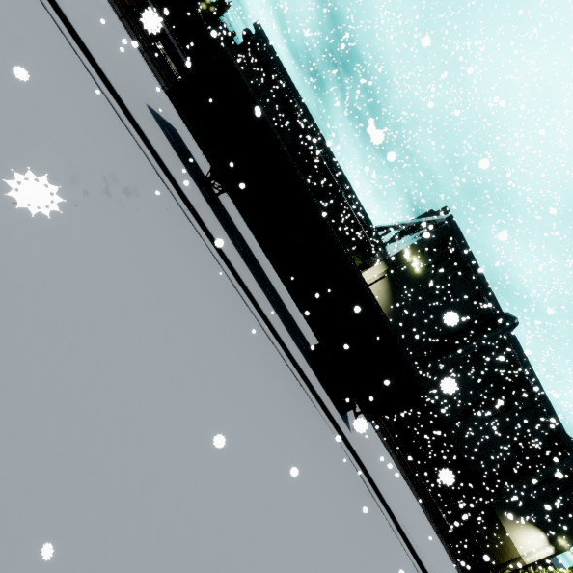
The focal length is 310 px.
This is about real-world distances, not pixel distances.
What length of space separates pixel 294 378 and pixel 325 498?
3863 mm

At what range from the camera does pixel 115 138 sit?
8.12 metres

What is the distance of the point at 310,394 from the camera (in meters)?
11.2

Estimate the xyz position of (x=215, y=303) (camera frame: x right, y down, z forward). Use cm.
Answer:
(-183, 44, 808)

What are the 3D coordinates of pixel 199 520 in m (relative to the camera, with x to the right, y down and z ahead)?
(-1.07, 2.89, 3.81)

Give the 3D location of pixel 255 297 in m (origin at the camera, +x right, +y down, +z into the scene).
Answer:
(-1.08, 0.39, 10.76)

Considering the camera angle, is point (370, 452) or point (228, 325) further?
point (370, 452)

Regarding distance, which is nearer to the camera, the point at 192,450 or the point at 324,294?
the point at 192,450

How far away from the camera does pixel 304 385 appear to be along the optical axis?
36.6 ft

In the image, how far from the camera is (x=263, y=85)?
3896 cm

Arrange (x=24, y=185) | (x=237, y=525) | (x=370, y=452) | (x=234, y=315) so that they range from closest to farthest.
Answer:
(x=24, y=185)
(x=237, y=525)
(x=234, y=315)
(x=370, y=452)

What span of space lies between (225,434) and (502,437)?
40918 millimetres

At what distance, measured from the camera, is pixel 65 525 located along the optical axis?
8.45 ft

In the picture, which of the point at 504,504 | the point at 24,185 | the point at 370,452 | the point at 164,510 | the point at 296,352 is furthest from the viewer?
the point at 504,504

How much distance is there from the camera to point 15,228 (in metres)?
3.81

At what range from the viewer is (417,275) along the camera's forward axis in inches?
1245

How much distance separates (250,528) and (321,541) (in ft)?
8.74

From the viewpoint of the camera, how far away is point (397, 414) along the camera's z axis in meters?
34.3

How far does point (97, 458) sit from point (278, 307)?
10.5m

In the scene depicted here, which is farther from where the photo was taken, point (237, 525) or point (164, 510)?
point (237, 525)

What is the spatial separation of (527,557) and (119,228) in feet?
181

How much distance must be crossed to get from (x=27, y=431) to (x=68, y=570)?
3.73 ft

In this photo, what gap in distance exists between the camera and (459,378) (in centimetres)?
3311
